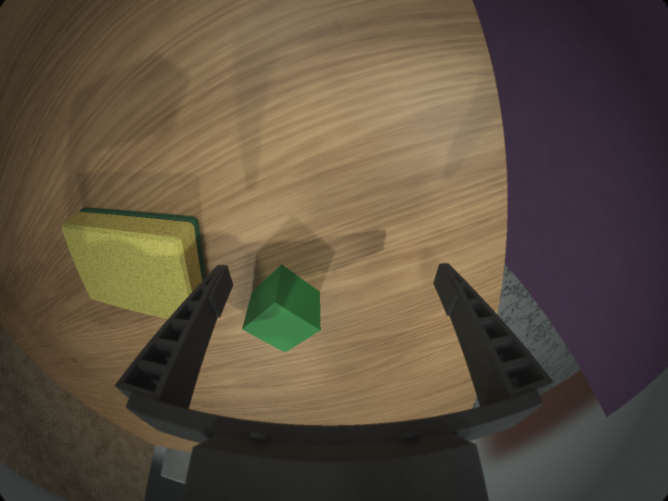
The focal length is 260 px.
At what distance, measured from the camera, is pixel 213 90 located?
3.85 inches

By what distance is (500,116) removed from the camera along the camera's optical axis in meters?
0.109

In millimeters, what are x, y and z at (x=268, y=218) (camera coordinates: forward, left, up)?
(139, 36, 18)

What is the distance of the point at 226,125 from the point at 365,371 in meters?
0.237

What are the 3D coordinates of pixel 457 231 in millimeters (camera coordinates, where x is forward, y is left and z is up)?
(150, -79, 12)

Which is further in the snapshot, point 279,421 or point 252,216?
point 279,421

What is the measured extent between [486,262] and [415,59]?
0.142m

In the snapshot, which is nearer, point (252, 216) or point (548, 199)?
point (252, 216)

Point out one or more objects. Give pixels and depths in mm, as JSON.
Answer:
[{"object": "sponge", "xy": [136, 258], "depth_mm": 117}, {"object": "block", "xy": [283, 310], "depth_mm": 133}]

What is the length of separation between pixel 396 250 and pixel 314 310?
0.062 m

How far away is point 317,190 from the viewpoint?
0.432 ft

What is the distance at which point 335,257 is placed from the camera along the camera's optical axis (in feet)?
0.512

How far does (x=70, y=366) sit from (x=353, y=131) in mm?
612

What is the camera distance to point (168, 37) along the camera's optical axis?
0.077m

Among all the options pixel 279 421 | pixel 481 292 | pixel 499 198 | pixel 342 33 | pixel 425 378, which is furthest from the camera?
pixel 279 421

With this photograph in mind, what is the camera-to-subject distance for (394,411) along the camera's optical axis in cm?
31.4

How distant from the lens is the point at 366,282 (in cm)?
16.9

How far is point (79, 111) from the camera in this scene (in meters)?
0.086
